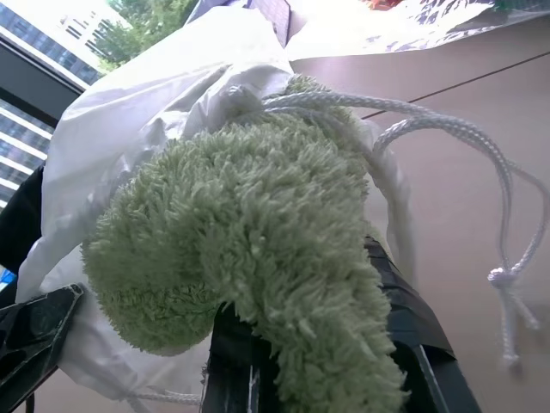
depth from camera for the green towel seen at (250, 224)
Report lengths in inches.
2.3 inches or so.

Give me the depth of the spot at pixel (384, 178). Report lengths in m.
I'd estimate 0.095 meters.

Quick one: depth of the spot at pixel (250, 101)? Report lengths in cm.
7.7 centimeters.

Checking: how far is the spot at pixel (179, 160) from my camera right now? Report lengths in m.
The camera is 0.068 meters from the spot at pixel (179, 160).

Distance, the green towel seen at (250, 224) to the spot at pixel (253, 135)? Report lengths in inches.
They're about 0.8 inches apart.

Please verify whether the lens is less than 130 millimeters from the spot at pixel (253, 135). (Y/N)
Y

